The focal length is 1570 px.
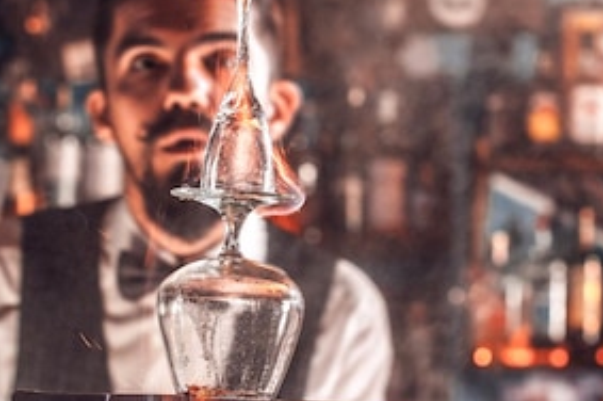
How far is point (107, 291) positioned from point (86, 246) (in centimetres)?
11

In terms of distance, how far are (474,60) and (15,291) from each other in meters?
1.50

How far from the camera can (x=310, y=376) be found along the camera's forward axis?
3.17 m

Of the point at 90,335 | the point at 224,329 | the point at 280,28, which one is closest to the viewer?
the point at 224,329

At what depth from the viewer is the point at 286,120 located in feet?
11.8

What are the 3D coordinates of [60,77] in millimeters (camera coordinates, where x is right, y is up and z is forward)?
(-601, 305, 3911)

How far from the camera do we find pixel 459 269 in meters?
4.00

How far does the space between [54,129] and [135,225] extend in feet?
2.22

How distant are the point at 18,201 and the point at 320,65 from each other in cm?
83

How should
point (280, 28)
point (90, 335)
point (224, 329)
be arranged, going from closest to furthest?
point (224, 329)
point (90, 335)
point (280, 28)

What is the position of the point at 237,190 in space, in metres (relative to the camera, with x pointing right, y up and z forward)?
(-0.06, 0.01, 1.42)

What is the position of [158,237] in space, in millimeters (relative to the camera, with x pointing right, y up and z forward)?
(-297, -77, 3253)

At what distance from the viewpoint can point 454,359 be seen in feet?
13.0

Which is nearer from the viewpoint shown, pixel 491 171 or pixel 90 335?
pixel 90 335

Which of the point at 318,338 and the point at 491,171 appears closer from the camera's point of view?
the point at 318,338

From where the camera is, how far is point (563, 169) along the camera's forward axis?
161 inches

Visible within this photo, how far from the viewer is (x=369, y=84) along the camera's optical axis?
13.1 ft

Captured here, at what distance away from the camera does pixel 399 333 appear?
386cm

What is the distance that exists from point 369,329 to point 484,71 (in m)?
1.03

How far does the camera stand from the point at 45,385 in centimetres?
318

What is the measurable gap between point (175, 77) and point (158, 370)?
601 millimetres

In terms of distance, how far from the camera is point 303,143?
12.7 ft

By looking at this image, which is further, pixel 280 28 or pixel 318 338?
pixel 280 28
